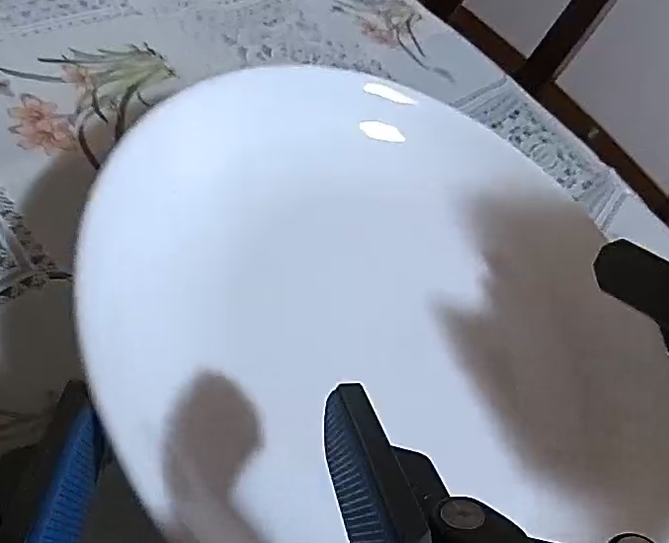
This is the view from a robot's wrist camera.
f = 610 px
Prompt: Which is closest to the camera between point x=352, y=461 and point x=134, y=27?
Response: point x=352, y=461

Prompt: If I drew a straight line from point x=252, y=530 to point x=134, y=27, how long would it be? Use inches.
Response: 8in

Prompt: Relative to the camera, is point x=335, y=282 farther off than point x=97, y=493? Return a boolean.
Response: true

